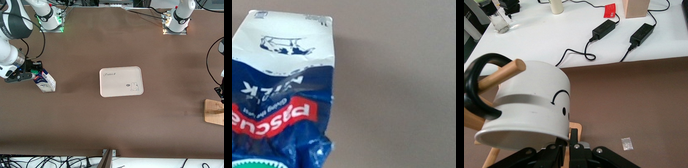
Of the surface at column 375, row 69 and the surface at column 269, row 126, nearest the camera position is the surface at column 269, row 126.
Going straight from the surface at column 375, row 69 to the carton at column 272, row 97 covers 30.3 centimetres.
The range from the camera to the carton at column 272, row 97 is 14.0 centimetres.
For the surface at column 296, row 135 versus the surface at column 254, row 91, the deeper object is the surface at column 254, row 91.
The camera sees the surface at column 311, row 145 at a depth of 11.3 centimetres.
The vector from the surface at column 254, row 91 to the surface at column 311, row 145 has a length of 4.7 centimetres.
